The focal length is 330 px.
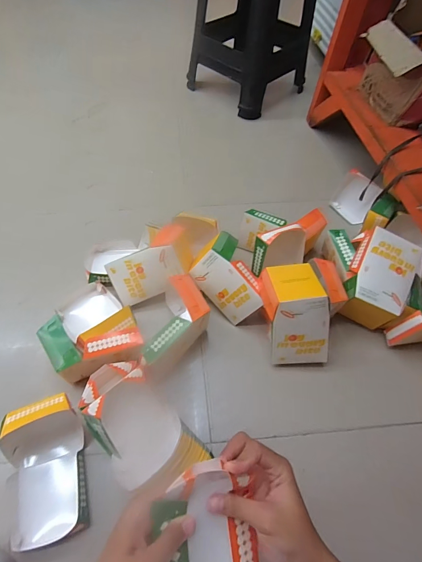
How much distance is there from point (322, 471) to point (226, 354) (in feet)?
0.986

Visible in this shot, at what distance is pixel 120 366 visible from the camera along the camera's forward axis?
543 millimetres

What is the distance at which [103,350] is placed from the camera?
1.910 ft

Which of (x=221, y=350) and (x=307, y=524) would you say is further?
(x=221, y=350)

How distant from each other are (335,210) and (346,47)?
527 mm

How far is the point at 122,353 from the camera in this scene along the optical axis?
594 mm

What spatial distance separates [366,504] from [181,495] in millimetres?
560

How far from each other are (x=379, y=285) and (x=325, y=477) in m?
0.410

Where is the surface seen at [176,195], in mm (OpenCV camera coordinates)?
(-107, -259, 968)

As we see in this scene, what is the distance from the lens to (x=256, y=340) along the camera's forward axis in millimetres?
756

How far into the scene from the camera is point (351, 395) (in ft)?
2.466

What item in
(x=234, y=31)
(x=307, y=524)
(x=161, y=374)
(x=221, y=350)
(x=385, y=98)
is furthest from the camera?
(x=234, y=31)

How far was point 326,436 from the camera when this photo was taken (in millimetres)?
756

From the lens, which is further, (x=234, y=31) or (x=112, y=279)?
(x=234, y=31)

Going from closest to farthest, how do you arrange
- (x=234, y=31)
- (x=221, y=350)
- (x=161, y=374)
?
(x=161, y=374) → (x=221, y=350) → (x=234, y=31)

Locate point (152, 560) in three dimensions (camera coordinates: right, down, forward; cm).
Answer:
(-5.0, 23.1, 29.6)

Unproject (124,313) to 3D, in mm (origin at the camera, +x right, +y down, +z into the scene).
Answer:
(-168, 60, 632)

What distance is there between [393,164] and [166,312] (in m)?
0.643

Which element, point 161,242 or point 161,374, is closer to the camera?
point 161,374

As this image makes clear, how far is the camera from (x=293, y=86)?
133.7 cm

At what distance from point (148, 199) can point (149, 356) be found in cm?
51.6

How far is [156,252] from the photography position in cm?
68.7

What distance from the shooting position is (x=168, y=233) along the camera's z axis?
28.27 inches
